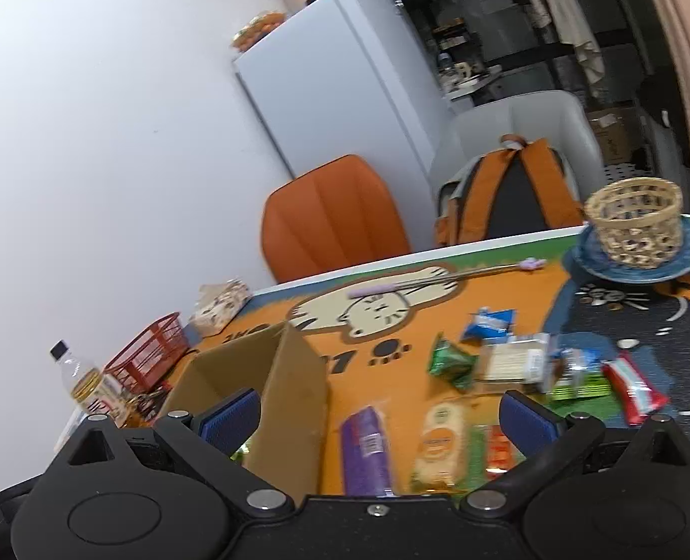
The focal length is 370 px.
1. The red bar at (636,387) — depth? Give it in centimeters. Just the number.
20.9
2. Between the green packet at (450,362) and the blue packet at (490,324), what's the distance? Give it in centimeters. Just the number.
6.7
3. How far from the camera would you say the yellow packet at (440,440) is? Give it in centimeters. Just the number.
26.6
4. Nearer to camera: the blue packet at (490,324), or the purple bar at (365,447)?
purple bar
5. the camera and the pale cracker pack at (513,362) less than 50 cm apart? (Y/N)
Y
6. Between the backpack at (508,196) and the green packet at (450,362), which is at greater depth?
backpack
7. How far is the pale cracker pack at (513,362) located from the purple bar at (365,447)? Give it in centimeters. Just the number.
14.6
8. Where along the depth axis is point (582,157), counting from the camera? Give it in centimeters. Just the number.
64.1
